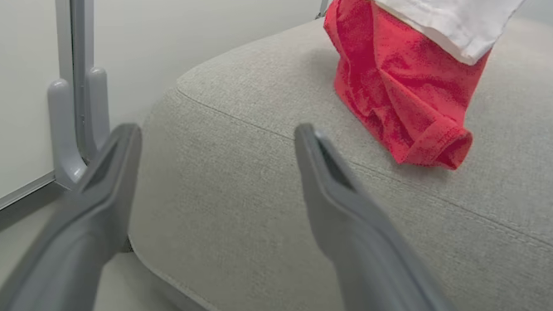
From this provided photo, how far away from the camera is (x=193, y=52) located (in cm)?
91.6

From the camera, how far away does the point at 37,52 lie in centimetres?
54.6

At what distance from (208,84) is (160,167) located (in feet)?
0.342

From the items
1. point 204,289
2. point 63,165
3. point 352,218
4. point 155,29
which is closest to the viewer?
point 352,218

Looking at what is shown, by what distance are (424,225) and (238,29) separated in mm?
858

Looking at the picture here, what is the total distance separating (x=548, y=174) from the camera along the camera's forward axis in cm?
34.0

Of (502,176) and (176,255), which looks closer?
(502,176)

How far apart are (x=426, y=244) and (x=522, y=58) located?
0.375 metres

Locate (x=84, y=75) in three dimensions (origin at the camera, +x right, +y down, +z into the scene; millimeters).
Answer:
(-324, -135, 647)

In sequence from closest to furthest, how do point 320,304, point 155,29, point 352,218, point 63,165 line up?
point 352,218, point 320,304, point 63,165, point 155,29

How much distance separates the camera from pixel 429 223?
324 mm

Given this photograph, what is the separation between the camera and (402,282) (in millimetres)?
68

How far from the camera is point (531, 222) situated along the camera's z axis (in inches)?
12.28

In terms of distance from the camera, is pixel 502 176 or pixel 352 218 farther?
pixel 502 176

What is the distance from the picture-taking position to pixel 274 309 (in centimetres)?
41.2

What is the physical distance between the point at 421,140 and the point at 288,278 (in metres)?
0.171

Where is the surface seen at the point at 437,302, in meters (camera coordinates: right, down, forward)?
(0.024, 0.022, 0.066)

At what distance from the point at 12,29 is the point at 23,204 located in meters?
0.346

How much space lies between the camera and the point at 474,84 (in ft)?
1.130

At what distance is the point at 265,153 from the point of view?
0.372 m

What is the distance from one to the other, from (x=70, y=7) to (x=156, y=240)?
1.259 ft

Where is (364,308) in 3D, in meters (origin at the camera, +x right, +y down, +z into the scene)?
(0.014, 0.024, 0.070)

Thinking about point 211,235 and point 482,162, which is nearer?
point 482,162
